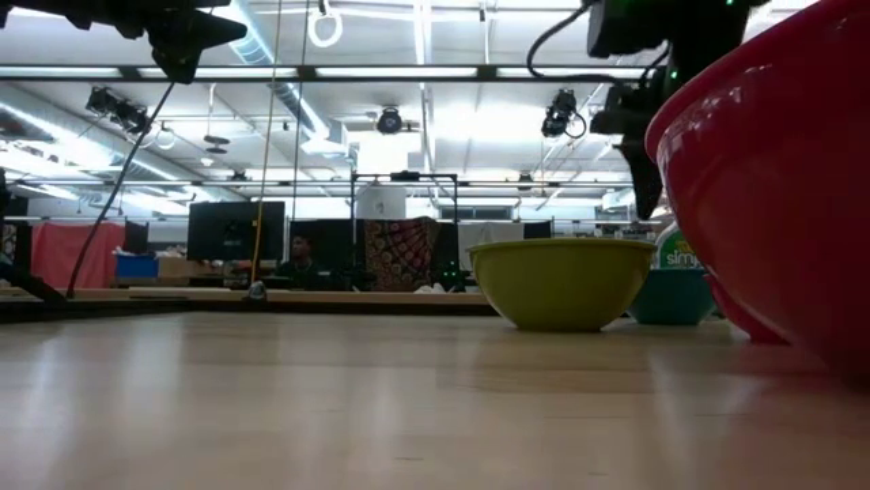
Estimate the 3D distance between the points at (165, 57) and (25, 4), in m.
0.11
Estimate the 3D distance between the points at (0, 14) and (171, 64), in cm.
13.2
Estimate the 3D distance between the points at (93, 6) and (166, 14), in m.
0.06
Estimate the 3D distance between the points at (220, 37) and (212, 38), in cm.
0.8
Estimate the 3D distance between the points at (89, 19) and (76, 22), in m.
0.01
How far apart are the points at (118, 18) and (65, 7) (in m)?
0.04
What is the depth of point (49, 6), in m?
0.38
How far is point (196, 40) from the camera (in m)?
0.41
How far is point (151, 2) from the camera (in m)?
0.36
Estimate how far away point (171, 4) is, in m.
0.37
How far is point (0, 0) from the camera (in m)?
0.38
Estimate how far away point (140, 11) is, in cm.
39.4
